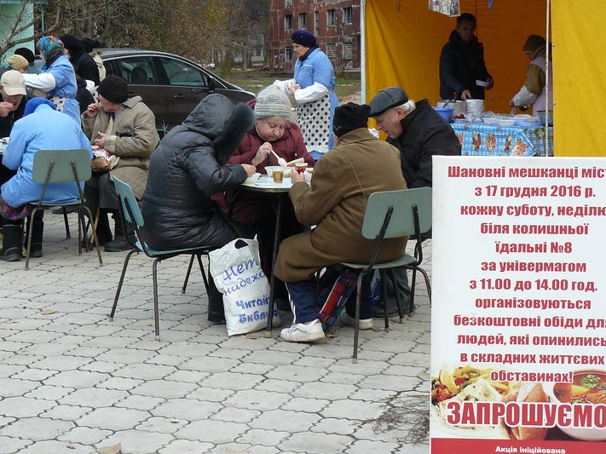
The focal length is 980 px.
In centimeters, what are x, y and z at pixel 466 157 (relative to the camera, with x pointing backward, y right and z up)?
(-342, 57, 24)

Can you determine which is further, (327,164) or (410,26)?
(410,26)

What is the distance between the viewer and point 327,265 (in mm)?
5528

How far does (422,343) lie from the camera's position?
226 inches

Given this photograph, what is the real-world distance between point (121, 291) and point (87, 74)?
4313mm

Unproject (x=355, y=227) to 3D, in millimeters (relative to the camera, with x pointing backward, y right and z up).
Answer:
(-5419, 292, 0)

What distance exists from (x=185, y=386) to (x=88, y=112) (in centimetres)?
451

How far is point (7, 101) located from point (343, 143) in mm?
4375

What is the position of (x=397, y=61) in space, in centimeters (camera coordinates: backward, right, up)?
(-1203, 117, 204)

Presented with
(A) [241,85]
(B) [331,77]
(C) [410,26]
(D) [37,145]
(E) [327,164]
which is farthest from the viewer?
(A) [241,85]

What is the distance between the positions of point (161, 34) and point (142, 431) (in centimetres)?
2607

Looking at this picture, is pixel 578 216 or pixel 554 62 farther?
pixel 554 62

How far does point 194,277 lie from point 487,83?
18.7 ft

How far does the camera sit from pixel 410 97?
12.4 meters

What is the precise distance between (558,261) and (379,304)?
2.97m

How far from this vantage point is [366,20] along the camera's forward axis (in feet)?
38.0

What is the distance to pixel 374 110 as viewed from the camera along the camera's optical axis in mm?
6123

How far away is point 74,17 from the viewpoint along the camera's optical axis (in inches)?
991

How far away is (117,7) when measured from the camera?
90.9 feet

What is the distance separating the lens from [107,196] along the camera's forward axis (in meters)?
8.26

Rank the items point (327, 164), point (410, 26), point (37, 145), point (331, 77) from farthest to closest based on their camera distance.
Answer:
point (410, 26) > point (331, 77) > point (37, 145) > point (327, 164)

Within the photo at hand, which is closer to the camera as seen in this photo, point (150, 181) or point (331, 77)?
point (150, 181)

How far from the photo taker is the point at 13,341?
585 cm
